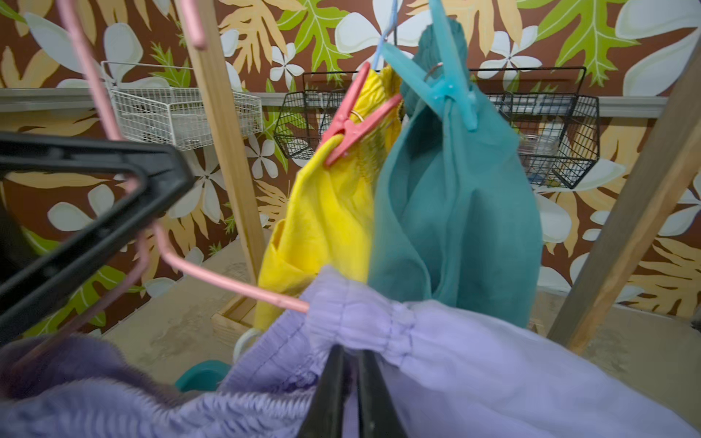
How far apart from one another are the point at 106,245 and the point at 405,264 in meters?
0.111

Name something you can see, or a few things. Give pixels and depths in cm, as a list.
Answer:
- blue peg (454, 72): 10.8 cm

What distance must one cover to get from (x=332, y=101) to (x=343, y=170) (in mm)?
498

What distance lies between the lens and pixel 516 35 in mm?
452

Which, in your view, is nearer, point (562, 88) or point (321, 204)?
point (321, 204)

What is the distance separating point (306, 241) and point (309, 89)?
57.9 centimetres

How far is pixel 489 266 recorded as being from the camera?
13.0 cm

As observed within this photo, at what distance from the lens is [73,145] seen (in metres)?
0.075

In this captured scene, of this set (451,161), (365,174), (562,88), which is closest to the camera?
(451,161)

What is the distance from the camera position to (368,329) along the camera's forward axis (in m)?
0.084

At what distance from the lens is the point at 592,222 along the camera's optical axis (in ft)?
1.740

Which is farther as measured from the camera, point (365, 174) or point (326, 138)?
point (365, 174)

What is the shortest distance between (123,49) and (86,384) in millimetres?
652

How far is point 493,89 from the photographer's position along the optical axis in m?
0.494

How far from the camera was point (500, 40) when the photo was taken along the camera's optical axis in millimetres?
462

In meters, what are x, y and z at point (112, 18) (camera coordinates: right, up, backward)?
(-0.458, 0.362, -0.475)

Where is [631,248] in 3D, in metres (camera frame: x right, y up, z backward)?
(0.268, -0.027, -0.232)

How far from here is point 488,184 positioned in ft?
0.336
